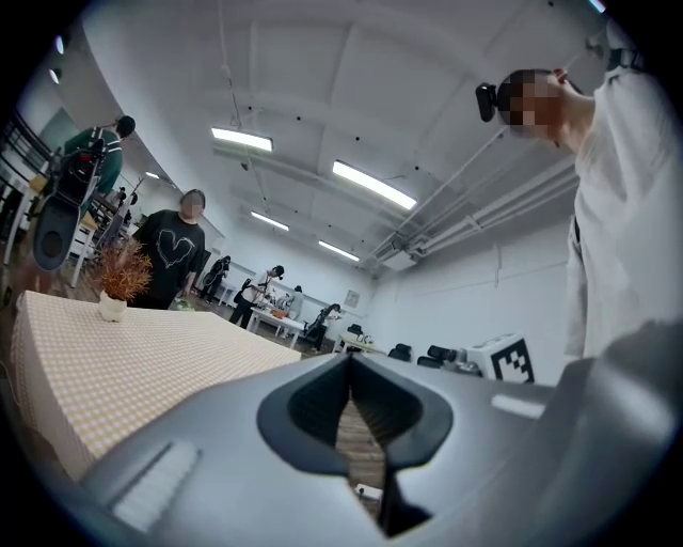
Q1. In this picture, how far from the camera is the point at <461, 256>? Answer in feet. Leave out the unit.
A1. 7.8

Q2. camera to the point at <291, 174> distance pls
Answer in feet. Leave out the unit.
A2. 9.6

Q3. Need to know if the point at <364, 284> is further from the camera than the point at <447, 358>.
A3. yes

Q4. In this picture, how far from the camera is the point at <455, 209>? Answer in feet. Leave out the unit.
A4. 6.8

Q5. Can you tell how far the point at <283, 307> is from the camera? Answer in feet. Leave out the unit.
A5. 13.3

